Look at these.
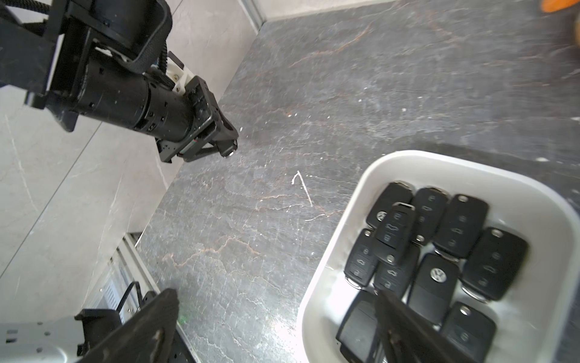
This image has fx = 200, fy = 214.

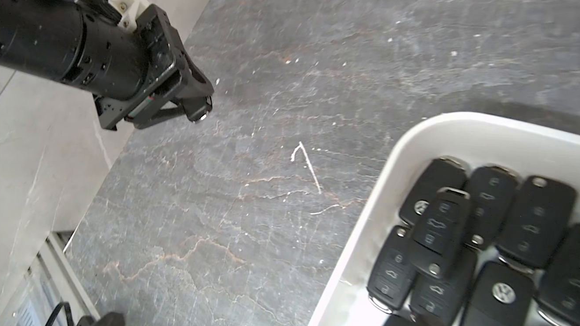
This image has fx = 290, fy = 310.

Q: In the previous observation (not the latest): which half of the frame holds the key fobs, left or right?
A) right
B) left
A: A) right
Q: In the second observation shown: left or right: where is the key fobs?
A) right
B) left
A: A) right
